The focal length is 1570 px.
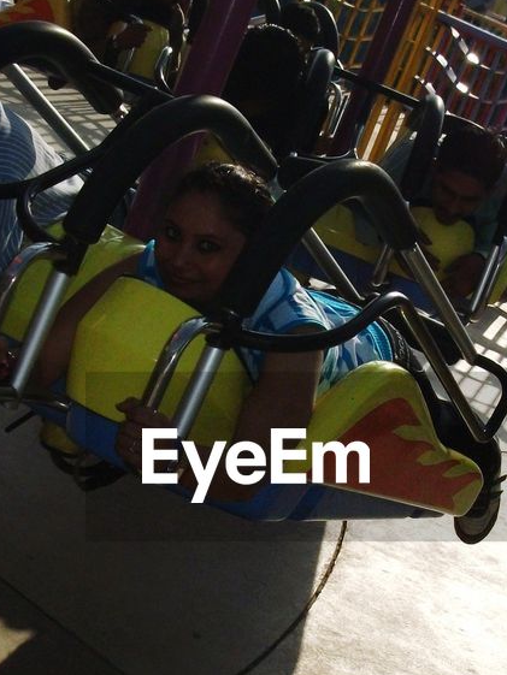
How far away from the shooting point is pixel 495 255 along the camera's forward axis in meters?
5.68

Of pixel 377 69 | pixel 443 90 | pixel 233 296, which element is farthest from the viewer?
pixel 443 90

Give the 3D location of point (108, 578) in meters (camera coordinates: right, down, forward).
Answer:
(-0.36, 0.60, 3.89)

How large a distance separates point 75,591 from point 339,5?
9798 millimetres

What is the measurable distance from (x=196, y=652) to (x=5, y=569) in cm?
50

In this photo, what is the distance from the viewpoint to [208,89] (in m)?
4.18

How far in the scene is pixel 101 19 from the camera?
7779 mm

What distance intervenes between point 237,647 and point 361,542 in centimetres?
109

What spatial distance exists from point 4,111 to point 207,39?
0.80m

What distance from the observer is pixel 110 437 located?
306 cm

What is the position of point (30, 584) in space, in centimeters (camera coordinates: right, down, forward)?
(-53, 59, 369)

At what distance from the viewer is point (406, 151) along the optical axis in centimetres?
601

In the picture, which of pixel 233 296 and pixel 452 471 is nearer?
pixel 233 296

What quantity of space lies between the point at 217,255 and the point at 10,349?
1.51 ft

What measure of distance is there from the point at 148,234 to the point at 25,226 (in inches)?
51.6

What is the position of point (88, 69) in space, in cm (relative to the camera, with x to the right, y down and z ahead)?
(-34, -55, 329)

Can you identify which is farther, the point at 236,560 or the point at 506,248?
the point at 506,248

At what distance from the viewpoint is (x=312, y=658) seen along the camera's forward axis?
12.8 feet

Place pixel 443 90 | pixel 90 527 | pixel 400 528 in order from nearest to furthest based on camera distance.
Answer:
pixel 90 527 → pixel 400 528 → pixel 443 90

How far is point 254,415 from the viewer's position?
10.0 ft

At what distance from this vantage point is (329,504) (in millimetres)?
3320

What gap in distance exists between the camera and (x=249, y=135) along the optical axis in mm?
3068

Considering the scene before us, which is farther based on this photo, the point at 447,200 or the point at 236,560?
the point at 447,200
